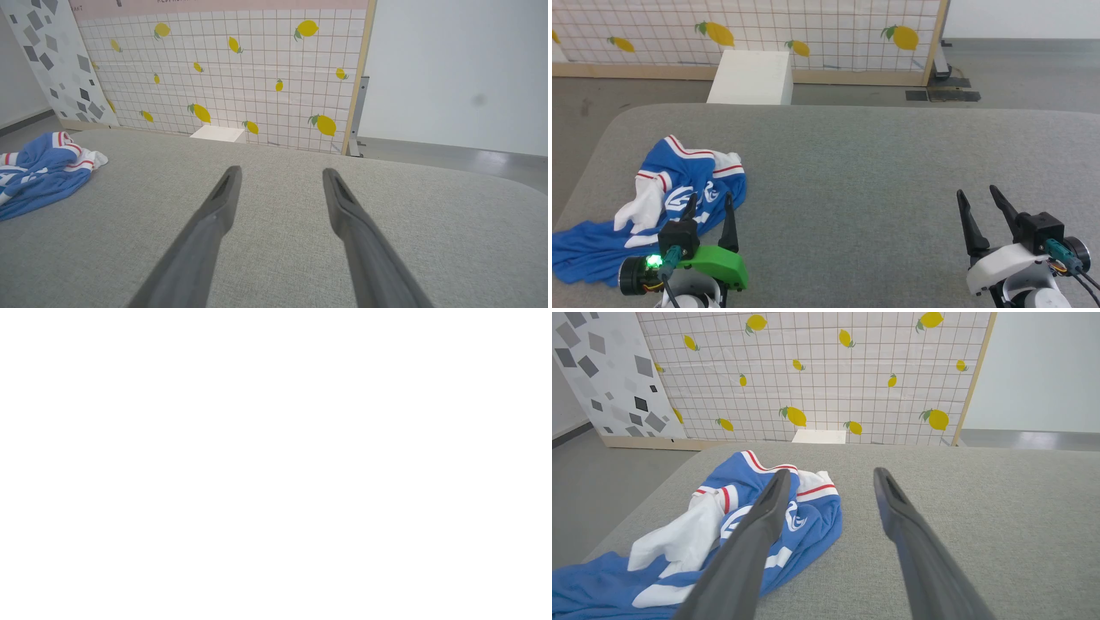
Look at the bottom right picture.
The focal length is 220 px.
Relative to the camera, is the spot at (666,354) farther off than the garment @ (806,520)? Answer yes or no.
yes
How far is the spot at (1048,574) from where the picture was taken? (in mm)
about 206 mm
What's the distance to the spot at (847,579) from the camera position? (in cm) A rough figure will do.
about 21 cm
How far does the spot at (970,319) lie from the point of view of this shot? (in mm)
about 674 mm
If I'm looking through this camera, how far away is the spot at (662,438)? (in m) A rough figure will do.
about 1.10 m
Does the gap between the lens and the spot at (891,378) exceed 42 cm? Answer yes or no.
yes
